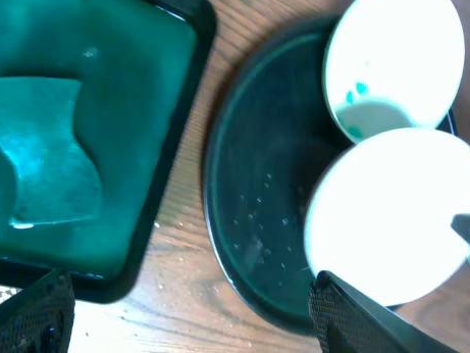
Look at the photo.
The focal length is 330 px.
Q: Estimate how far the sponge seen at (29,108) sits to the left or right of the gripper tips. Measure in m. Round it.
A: Left: 0.13 m.
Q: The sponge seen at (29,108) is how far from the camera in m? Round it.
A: ~0.25 m.
